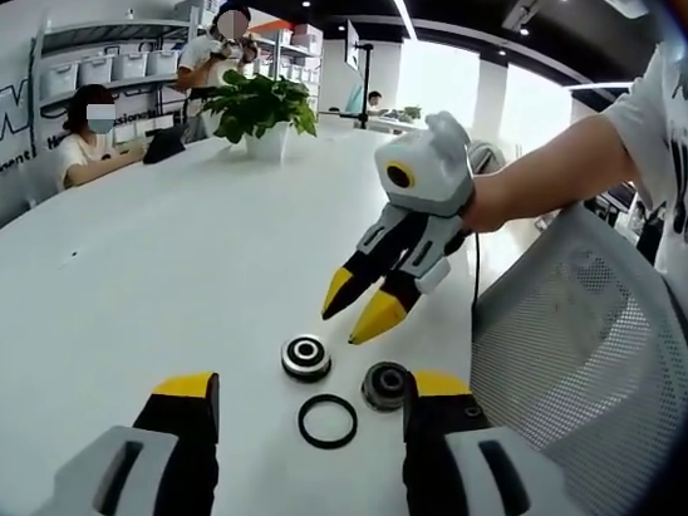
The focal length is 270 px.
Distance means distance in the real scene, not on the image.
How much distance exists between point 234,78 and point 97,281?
0.707 metres

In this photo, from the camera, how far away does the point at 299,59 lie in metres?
3.407

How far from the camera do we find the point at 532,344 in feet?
0.689

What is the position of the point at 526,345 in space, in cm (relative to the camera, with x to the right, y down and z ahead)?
(19.0, 9.0, 21.6)

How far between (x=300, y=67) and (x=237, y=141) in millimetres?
3577

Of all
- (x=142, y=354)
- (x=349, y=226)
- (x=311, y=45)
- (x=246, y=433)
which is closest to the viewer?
(x=246, y=433)

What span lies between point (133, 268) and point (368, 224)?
1.280 ft

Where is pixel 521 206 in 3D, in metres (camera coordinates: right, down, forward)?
(0.199, -0.056, 0.245)

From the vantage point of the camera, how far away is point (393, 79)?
4.157 metres

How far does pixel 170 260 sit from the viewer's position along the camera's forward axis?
12.45 inches

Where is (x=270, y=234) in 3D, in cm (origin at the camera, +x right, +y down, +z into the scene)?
(-11.4, -3.7, 40.4)

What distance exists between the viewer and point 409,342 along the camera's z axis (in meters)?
0.258

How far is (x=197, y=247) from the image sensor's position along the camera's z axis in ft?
1.151

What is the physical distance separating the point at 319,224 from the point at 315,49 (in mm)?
4429

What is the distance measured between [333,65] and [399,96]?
1.362 metres

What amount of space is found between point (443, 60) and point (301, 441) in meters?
5.579

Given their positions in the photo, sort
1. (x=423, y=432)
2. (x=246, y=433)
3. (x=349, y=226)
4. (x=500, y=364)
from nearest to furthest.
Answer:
(x=423, y=432) < (x=246, y=433) < (x=500, y=364) < (x=349, y=226)

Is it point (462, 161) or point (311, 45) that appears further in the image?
point (311, 45)

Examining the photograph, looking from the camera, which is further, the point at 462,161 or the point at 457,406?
the point at 462,161

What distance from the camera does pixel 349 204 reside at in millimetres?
535

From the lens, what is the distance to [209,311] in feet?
0.837

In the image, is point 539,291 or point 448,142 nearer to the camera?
point 448,142

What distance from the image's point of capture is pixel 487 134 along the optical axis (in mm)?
4022
